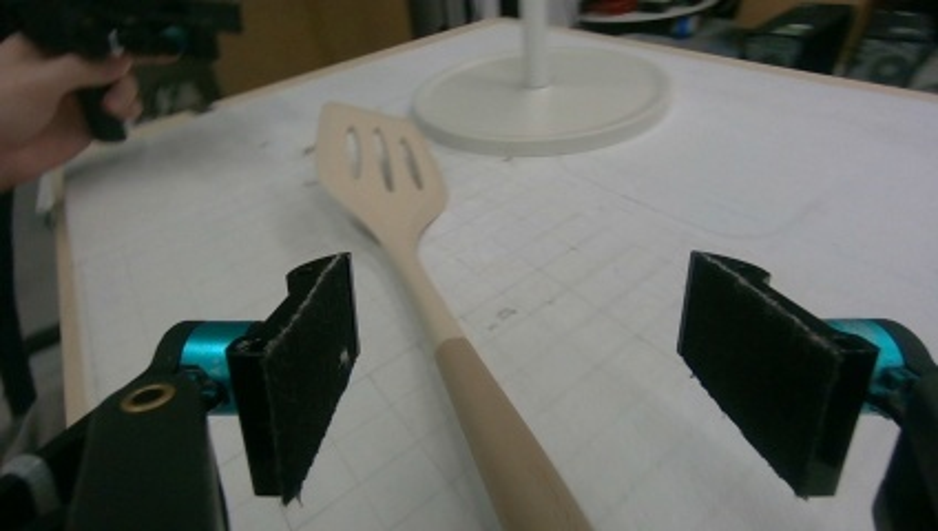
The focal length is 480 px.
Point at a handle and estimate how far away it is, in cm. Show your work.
Location: (529, 492)
Edge pixels: (476, 460), (527, 428)
Size in pixels = √((527 - 476)² + (460 - 428)²) = 60 px
Actual size ≈ 2.0 cm
Depth = focal length · actual size / size in pixels = 480 · 2.0 / 60 = 16.0 cm
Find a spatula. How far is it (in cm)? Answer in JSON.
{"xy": [392, 167], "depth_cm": 30.1}
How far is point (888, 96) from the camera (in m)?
0.34
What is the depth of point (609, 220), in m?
0.26
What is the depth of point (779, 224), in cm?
24.2
